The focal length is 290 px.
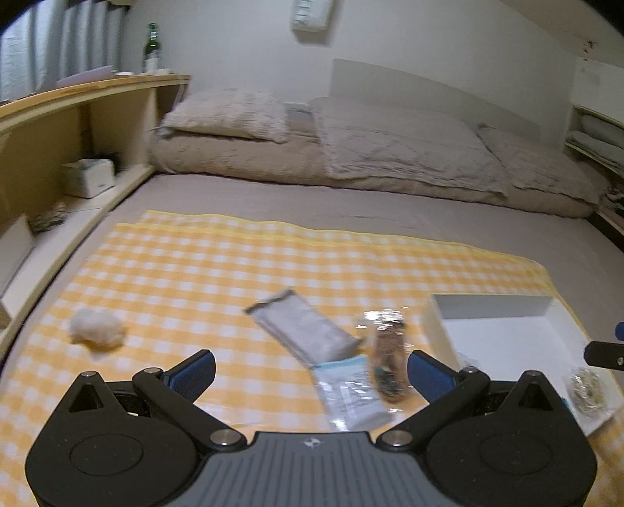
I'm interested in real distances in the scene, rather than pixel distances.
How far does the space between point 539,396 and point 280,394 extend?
27.4 centimetres

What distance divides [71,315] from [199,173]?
59.6 cm

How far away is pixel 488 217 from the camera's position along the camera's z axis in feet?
2.647

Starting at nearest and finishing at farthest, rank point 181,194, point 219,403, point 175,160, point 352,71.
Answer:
point 219,403, point 181,194, point 175,160, point 352,71

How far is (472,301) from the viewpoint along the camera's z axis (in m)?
0.409

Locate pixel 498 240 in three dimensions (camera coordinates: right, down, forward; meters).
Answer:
(0.513, -0.121, 0.679)

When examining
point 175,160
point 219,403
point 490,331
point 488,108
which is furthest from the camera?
point 488,108

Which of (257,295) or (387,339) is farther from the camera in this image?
(257,295)

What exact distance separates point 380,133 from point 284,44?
54.4 centimetres

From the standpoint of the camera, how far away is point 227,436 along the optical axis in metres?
0.061

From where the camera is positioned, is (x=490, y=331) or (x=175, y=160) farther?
(x=175, y=160)

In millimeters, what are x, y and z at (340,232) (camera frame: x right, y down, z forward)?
(59, -109, 603)

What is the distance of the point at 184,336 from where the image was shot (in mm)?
337

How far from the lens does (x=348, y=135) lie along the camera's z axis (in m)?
0.804

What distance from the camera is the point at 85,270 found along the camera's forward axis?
38.1cm

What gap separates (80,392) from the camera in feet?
0.224

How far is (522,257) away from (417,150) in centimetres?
47.2

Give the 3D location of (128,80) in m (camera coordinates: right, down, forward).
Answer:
(-0.445, -0.495, 0.467)

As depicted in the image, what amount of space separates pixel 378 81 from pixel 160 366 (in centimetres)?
121.1

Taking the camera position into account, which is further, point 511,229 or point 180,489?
point 511,229

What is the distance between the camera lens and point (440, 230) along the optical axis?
0.674 m

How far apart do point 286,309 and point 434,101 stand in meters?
1.174

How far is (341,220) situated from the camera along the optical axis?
65.3 centimetres
